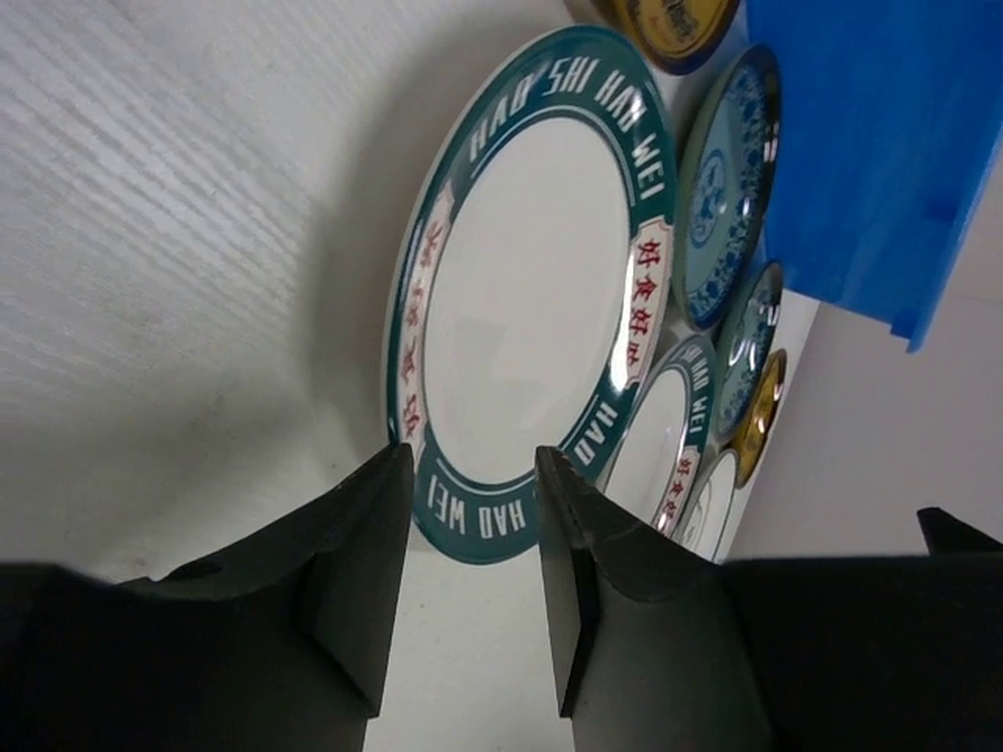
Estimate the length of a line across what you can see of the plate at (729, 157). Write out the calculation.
Physical size ~ 14.5 cm
Opposite edges: (700, 329), (746, 51)
Size in pixels = sqrt((746 - 700)**2 + (329 - 51)**2) = 282 px
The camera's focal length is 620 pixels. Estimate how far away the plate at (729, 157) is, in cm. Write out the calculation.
Depth = focal length * physical size / size in pixels = 620 * 14.5 / 282 = 31.9 cm
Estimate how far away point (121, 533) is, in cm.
12.2
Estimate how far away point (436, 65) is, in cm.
15.5
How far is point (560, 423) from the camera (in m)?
0.271
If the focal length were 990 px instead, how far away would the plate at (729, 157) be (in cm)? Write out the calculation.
Depth = focal length * physical size / size in pixels = 990 * 14.5 / 282 = 50.9 cm
